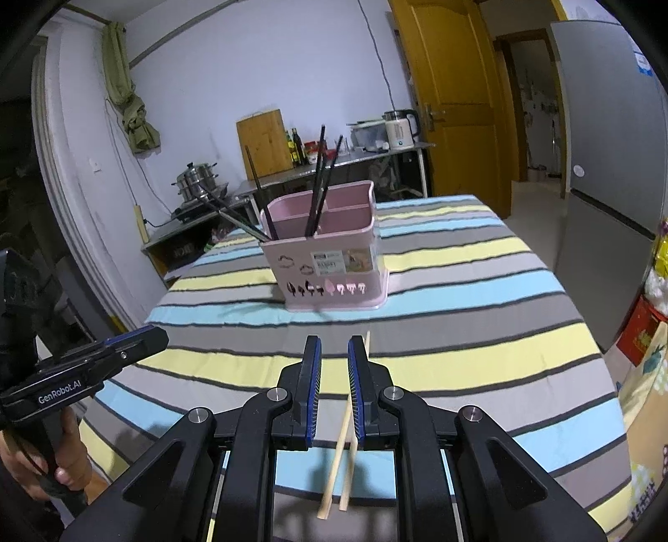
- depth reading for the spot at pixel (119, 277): 3.3 feet
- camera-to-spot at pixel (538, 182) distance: 7.7 feet
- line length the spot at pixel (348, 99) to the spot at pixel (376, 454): 6.2 feet
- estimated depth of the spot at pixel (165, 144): 4.3 feet
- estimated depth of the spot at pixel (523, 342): 0.7 feet
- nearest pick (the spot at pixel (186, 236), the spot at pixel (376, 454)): the spot at pixel (376, 454)
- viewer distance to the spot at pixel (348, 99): 4.7 feet
